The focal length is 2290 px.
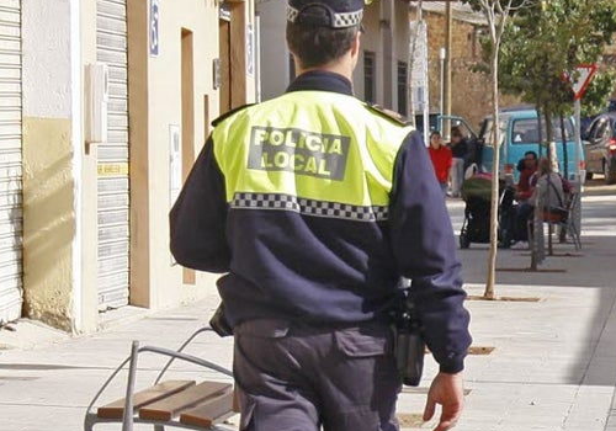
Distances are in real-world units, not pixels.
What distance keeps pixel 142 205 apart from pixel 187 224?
1414 centimetres

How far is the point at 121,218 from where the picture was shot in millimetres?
19672

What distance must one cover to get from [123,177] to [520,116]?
89.1ft

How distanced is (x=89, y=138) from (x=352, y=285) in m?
12.0

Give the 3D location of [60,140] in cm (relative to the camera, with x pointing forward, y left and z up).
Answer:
(1706, 183, 55)

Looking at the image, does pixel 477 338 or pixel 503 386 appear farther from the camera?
pixel 477 338

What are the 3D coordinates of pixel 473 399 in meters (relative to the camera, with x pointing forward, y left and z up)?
(13.35, -0.97, -1.08)

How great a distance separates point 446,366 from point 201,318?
45.2 ft

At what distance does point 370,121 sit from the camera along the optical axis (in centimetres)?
572

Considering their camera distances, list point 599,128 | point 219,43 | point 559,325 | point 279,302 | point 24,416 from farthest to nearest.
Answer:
point 599,128
point 219,43
point 559,325
point 24,416
point 279,302

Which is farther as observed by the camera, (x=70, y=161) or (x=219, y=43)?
(x=219, y=43)

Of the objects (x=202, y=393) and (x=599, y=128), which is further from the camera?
(x=599, y=128)

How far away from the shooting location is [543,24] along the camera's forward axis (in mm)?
32697

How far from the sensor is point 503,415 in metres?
12.5

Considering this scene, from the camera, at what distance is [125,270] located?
1988 cm

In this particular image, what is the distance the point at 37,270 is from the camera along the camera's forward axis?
17.0 metres

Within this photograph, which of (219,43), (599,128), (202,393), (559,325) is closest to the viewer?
(202,393)

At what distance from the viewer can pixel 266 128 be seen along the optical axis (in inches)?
225

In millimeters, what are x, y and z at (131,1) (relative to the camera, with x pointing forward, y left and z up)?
(19779, 1519, 1837)

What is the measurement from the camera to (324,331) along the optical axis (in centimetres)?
564

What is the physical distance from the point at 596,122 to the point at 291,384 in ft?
164

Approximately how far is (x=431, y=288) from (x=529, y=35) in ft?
110

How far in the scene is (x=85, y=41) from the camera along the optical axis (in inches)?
692
